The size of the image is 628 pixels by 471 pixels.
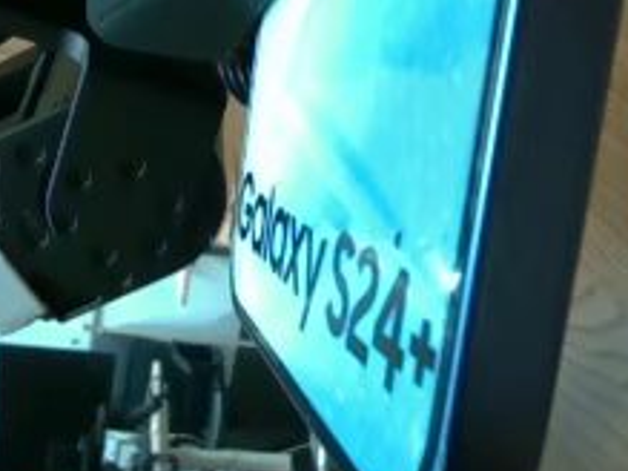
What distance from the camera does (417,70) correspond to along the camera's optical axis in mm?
68

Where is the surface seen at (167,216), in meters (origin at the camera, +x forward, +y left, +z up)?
(0.250, 0.039, 0.005)

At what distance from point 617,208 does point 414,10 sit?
1.234 feet

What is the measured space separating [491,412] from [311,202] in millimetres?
38

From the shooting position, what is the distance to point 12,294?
26.3cm

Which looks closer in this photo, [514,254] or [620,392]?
[514,254]

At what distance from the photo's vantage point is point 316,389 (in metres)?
0.085

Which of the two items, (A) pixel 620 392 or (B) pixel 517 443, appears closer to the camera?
(B) pixel 517 443

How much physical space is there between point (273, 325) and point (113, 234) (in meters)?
0.157

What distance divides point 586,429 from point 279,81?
357 millimetres

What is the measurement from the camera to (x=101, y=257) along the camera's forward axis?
10.10 inches

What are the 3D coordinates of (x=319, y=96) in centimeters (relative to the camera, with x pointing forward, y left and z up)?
(9.2, -0.1, 1.4)

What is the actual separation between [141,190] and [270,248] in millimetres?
145

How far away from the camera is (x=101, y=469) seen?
222.2 centimetres

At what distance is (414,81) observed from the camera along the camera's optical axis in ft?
0.225

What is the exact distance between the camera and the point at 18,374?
2496 mm

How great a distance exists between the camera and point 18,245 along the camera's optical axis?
0.837 feet

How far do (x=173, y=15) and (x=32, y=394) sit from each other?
8.166ft

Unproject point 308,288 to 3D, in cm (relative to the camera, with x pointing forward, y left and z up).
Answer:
(9.1, 0.0, -0.5)

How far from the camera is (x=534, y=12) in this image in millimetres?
55

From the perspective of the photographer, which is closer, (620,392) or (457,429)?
(457,429)
